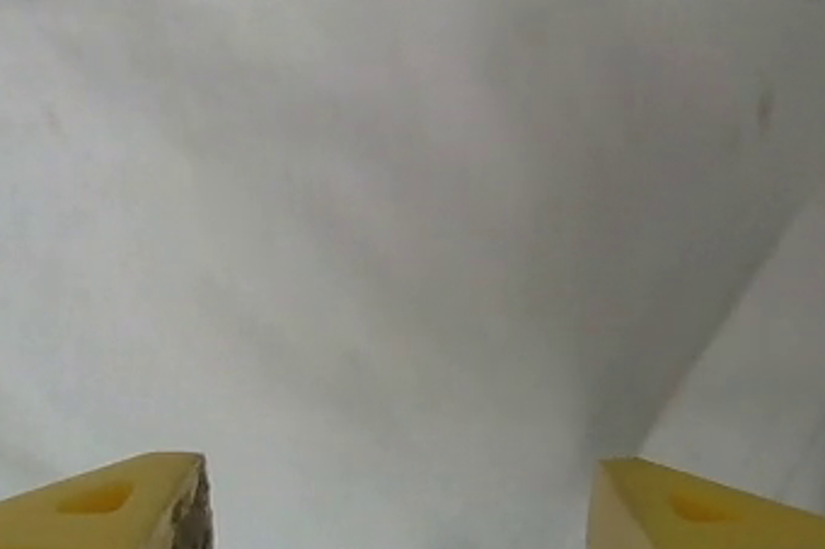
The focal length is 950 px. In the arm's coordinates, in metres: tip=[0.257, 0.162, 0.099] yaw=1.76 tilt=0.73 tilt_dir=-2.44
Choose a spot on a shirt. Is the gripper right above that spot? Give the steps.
Shirt: pixel (344, 68)
Going straight down, the gripper lands at: (583, 416)
Error right in the image ≈ -0.044 m
Error up in the image ≈ 0.066 m
Image right, in the arm's axes = (cos(yaw), sin(yaw)) = (cos(1.76), sin(1.76)) = (-0.188, 0.982)
Image up, in the arm's axes = (-sin(yaw), cos(yaw)) = (-0.982, -0.188)
Move = error right * image right + error up * image up = -0.044 * (-0.188, 0.982) + 0.066 * (-0.982, -0.188) = (-0.057, -0.056) m
Goal = tip + move = (0.257, 0.162) + (-0.057, -0.056) = (0.200, 0.106) m
Length of the move = sqrt((-0.057)^2 + (-0.056)^2) = 0.080 m
Lined up (within 0.02 m)? 0.080 >= 0.02, so no
